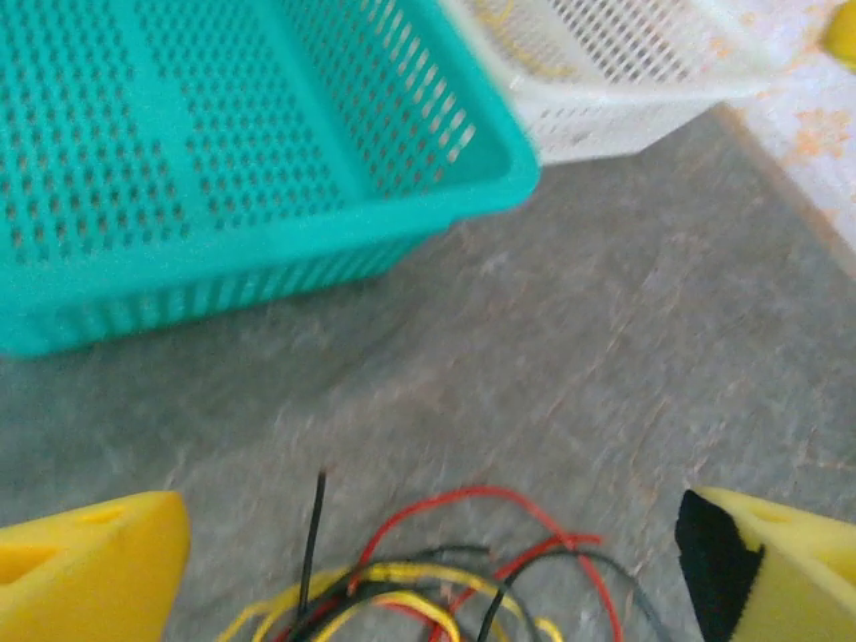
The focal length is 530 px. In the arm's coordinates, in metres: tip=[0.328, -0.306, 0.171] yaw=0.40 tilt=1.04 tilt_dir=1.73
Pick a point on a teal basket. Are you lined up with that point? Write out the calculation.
Teal basket: pixel (209, 157)
Where the gripper would land, going straight down: (299, 585)
Offset right in the picture ≈ -0.078 m
Offset up in the picture ≈ 0.220 m
Picture right, in the arm's axes = (cos(yaw), sin(yaw)) = (cos(0.40), sin(0.40)) = (0.921, 0.389)
Picture up, in the arm's axes = (-sin(yaw), cos(yaw)) = (-0.389, 0.921)
Move = offset right · picture right + offset up · picture up = -0.078 · (0.921, 0.389) + 0.220 · (-0.389, 0.921) = (-0.157, 0.172) m
Goal = tip + move = (0.328, -0.306) + (-0.157, 0.172) = (0.171, -0.134) m
Distance to move = √((-0.157)² + 0.172²) = 0.233 m
Lined up (within 0.02 m)? 0.233 ≥ 0.02, so no
